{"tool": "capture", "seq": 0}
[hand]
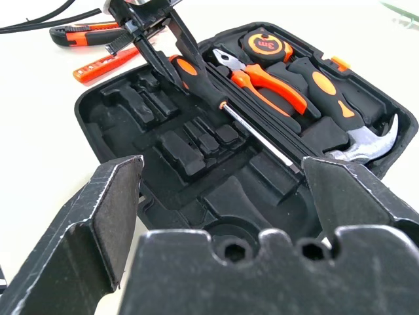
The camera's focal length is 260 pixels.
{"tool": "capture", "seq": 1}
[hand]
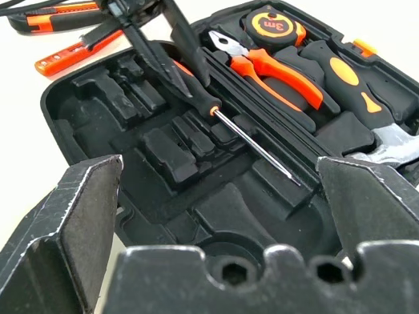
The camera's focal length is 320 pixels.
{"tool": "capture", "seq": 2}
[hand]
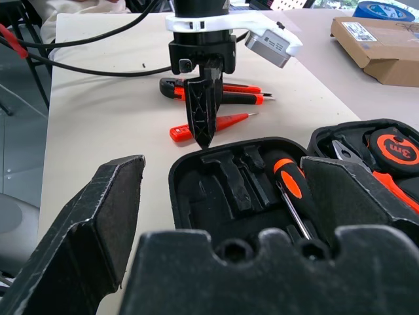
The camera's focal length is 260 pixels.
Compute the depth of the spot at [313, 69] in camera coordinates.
approx. 0.405 m

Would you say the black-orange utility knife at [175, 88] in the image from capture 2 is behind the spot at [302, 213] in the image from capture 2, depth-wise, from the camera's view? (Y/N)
Y

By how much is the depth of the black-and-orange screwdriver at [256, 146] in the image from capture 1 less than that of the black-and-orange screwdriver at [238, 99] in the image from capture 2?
0.089 m

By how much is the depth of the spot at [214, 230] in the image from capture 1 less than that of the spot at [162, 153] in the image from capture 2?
0.067 m

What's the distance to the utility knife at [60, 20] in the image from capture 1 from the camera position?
approx. 0.340 m

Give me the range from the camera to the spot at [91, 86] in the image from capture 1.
approx. 0.273 m

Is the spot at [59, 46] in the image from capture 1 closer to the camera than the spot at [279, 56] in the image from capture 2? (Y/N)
N

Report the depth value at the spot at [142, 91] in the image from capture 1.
approx. 0.280 m

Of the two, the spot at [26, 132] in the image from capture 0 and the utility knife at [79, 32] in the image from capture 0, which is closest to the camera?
the spot at [26, 132] in the image from capture 0

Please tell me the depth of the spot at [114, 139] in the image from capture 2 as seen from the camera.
approx. 0.280 m

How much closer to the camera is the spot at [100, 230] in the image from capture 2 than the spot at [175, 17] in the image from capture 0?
0.187 m

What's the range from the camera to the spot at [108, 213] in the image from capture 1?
approx. 0.086 m

